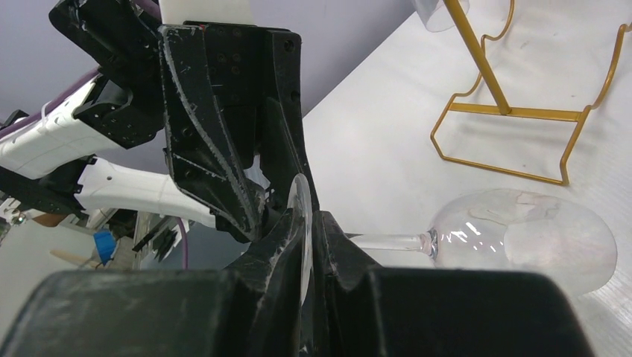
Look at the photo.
> Give the depth of the spot at pixel 20,163 relative to the camera. In cm, please.
38.0 cm
> Give the depth of the spot at pixel 263,318 relative to the camera. In cm, please.
5.0 cm
> Give the depth of the spot at pixel 87,199 relative to the camera. In cm, please.
44.1 cm
> Give the depth of the spot at pixel 502,100 relative to the camera. In cm, please.
35.5 cm
> Give the depth of the spot at pixel 631,252 relative to the camera. In cm, please.
28.4 cm
> Give the depth of the spot at pixel 550,74 relative to the camera. In cm, please.
40.7 cm
